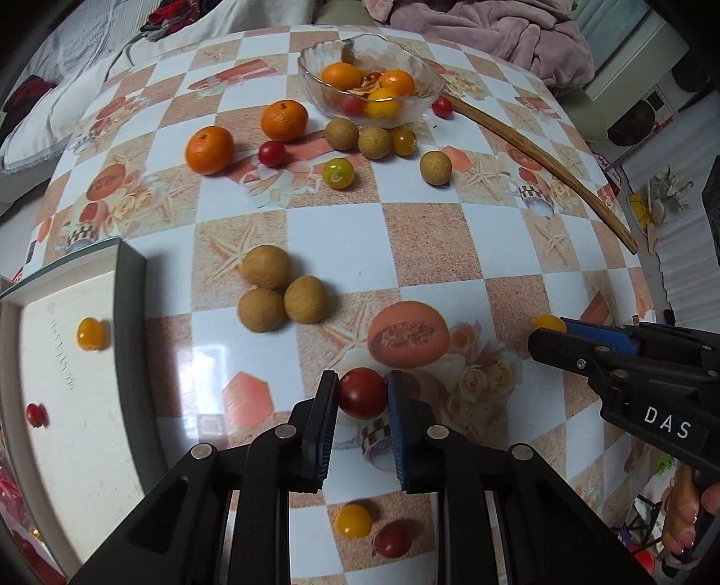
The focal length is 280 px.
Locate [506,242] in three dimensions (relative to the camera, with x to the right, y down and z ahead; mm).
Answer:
(118, -53, 201)

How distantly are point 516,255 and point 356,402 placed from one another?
7.02 inches

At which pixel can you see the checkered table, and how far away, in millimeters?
(419, 243), 186 millimeters

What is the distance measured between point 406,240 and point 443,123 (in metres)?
0.15

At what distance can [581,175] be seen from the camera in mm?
260

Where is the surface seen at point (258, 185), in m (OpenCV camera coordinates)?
(-0.075, -0.088, 0.178)

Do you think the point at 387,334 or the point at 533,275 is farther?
the point at 533,275

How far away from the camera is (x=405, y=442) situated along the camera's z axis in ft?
0.23

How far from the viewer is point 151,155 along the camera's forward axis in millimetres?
170

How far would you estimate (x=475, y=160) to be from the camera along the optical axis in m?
0.22

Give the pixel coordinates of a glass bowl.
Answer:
(315, 86)

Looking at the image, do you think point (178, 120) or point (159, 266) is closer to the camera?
point (159, 266)

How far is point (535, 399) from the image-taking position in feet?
0.57

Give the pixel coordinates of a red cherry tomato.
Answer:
(362, 393)

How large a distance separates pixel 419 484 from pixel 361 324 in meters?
0.11

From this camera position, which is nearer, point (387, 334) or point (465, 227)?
point (387, 334)

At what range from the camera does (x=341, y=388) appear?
110 millimetres

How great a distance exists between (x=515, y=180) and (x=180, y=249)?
0.29 m

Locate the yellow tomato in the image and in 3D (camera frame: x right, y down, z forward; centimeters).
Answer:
(548, 323), at (10.9, 0.9, 13.6)

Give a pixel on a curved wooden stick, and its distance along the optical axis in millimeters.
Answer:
[536, 155], 234 millimeters

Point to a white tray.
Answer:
(54,387)

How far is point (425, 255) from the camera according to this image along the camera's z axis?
185 millimetres

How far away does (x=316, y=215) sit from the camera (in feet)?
0.59
